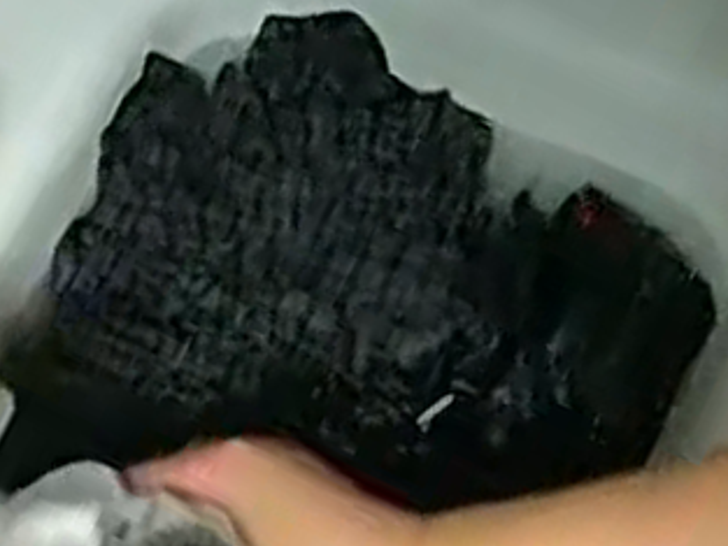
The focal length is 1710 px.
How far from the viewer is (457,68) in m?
0.802

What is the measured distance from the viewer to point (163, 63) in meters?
0.819

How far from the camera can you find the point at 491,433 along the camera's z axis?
2.462ft

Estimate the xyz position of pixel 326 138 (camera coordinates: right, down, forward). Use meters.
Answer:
(-0.017, -0.061, 0.769)

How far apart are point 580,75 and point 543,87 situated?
0.062 feet

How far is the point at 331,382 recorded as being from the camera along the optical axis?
2.463 feet

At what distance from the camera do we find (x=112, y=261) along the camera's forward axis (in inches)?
30.05

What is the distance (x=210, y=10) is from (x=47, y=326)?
0.180m

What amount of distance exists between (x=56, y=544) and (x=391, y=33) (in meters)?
0.427

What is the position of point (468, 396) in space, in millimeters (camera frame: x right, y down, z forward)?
(46, 54, 750)

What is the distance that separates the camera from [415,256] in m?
0.746

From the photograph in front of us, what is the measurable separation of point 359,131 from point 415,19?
0.201 ft

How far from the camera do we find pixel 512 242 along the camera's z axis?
75.9 centimetres

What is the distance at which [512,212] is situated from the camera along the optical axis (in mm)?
770

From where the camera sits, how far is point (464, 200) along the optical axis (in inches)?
30.33

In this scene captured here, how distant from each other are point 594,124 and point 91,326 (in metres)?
0.249

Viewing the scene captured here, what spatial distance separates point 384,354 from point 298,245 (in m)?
0.061

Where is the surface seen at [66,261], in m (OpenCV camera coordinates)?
(-0.135, -0.005, 0.770)
